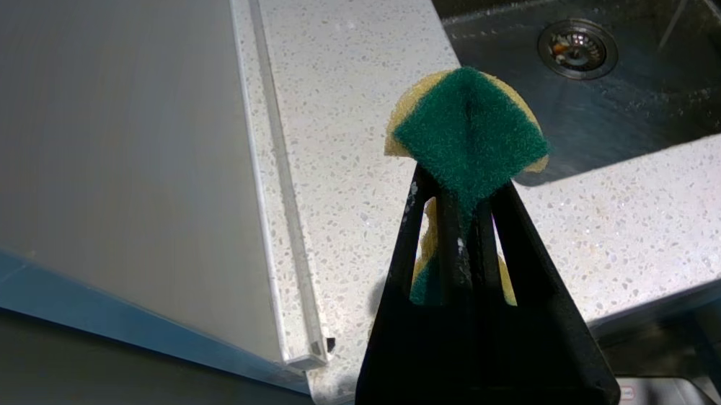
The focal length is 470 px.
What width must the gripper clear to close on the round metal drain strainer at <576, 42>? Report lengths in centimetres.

That'd be about 12.0 centimetres.

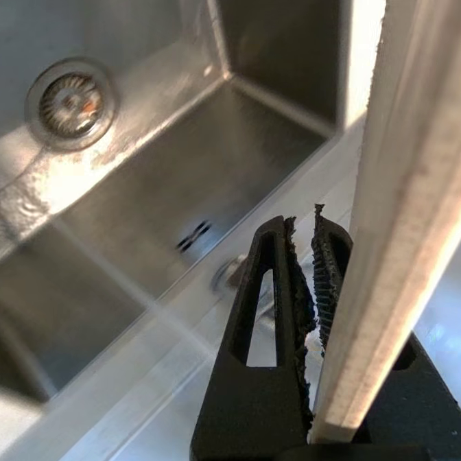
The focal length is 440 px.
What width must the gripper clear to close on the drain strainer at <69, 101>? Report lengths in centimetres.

That'd be about 11.0 centimetres.

